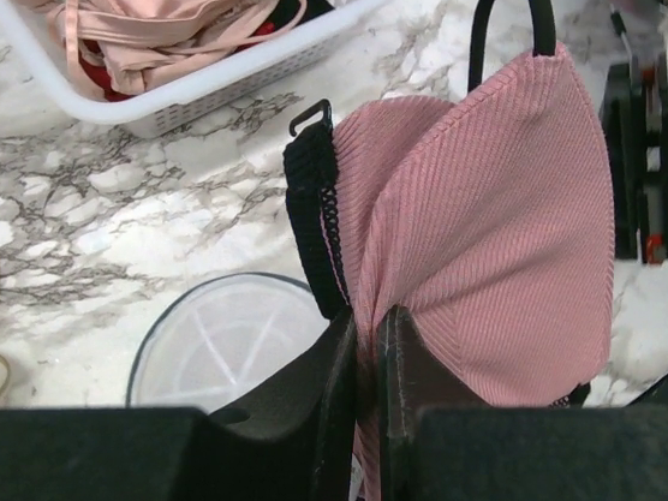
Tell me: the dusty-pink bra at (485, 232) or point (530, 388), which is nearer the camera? The dusty-pink bra at (485, 232) is closest.
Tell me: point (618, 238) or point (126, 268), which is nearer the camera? Point (618, 238) is closest.
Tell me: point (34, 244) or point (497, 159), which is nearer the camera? Point (497, 159) is closest.
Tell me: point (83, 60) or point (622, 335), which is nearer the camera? Point (83, 60) is closest.
